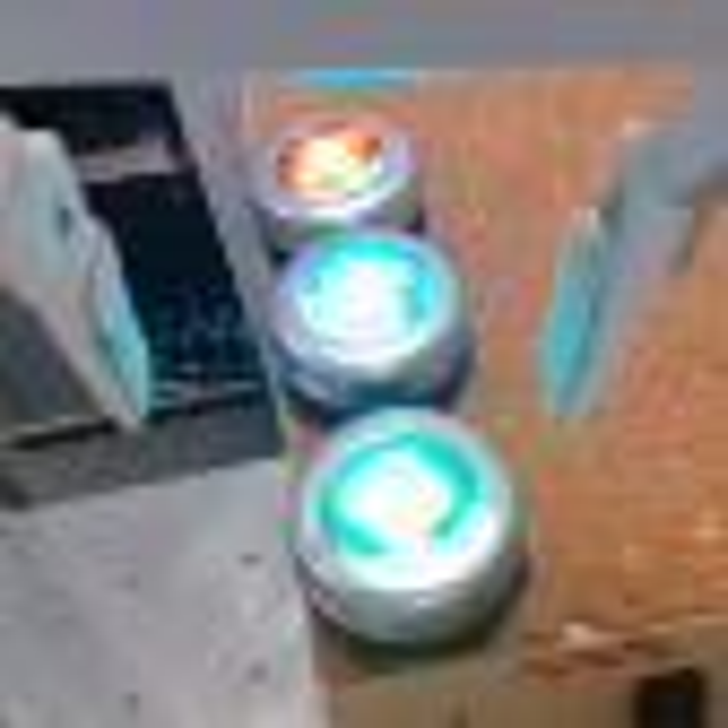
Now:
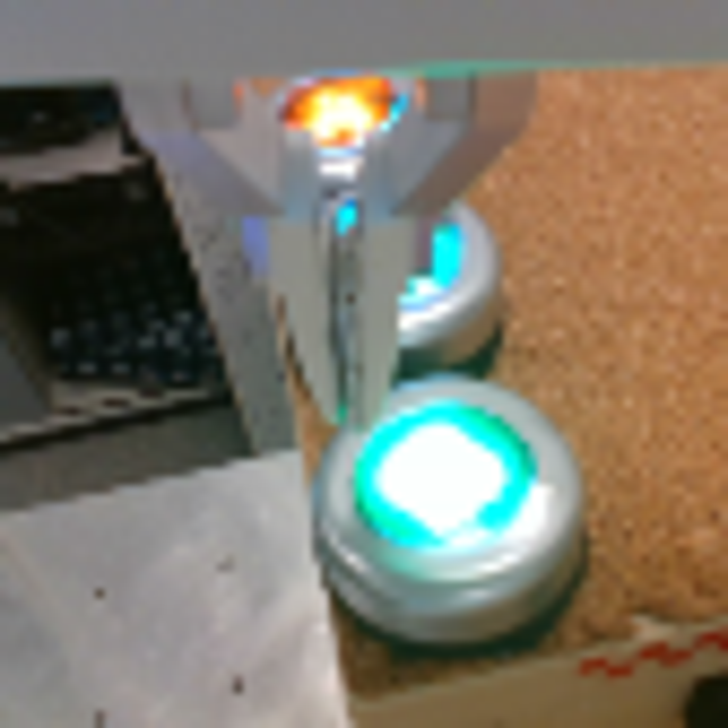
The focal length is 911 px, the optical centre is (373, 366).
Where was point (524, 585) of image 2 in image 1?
[466, 593]
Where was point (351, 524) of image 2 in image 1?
[317, 537]
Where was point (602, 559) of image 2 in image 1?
[540, 571]
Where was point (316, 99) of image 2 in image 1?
[309, 145]
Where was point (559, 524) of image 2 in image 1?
[498, 540]
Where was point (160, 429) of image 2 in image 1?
[201, 421]
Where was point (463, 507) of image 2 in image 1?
[412, 525]
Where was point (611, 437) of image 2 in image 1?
[561, 462]
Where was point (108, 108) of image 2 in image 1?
[155, 108]
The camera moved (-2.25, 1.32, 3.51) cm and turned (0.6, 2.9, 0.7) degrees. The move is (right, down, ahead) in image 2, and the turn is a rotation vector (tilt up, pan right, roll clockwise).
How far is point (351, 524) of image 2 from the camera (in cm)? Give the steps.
In image 1: (317, 537)
Lens distortion: small
Without the rotation = (317, 537) rotated by (-0.6, -2.9, -0.7) degrees = (273, 549)
Parallax in x = 273 - 351 = -78 px
Pixels from centre = 273 - 373 = -100 px
Depth = (focal length * move right - pixels from centre * move ahead) / parallax = (911 * (-2.25) - (-100) * 3.51) / (-78) = (-2049.75 - (-351)) / (-78) = -1698.75 / (-78) = 21.8 cm
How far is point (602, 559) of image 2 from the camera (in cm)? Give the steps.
In image 1: (540, 571)
Lens distortion: small
Without the rotation = (540, 571) rotated by (-0.6, -2.9, -0.7) degrees = (496, 578)
Parallax in x = 496 - 602 = -106 px
Pixels from centre = 496 - 373 = 123 px
Depth = (focal length * move right - pixels from centre * move ahead) / parallax = (911 * (-2.25) - 123 * 3.51) / (-106) = (-2049.75 - 431.73) / (-106) = -2481.48 / (-106) = 23.4 cm
